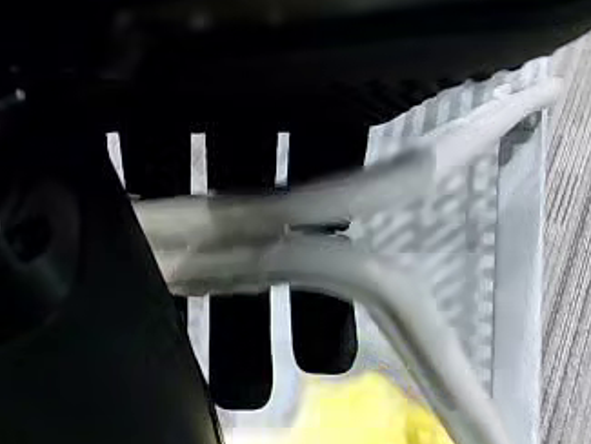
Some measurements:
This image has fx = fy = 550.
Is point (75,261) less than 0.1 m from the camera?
yes
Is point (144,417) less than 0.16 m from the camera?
yes
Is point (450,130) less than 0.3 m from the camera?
yes
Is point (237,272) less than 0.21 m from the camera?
yes
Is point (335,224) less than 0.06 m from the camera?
no
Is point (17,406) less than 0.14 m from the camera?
yes
